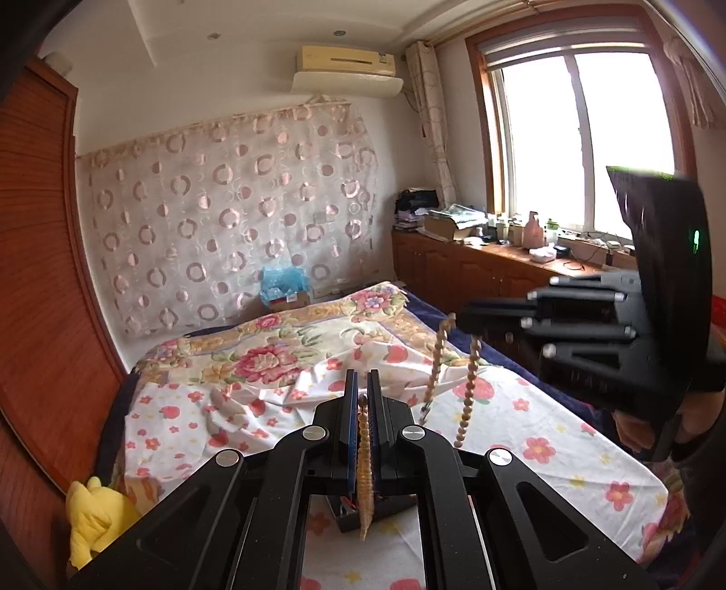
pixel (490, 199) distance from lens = 178.2 centimeters.
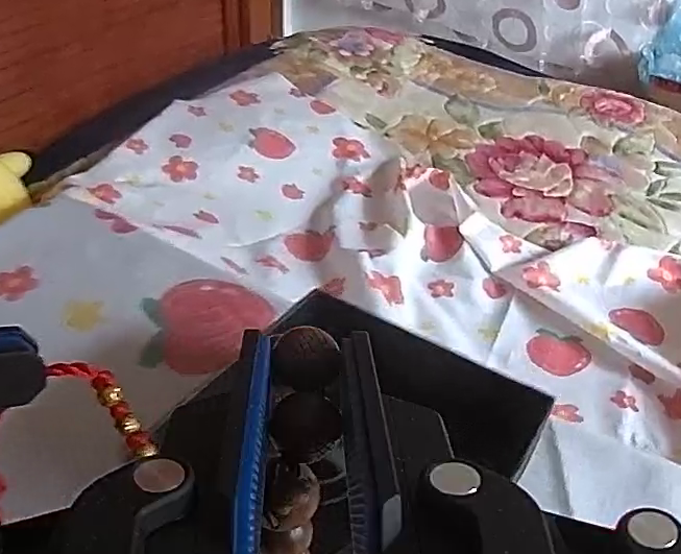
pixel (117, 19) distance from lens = 103.2 centimeters.
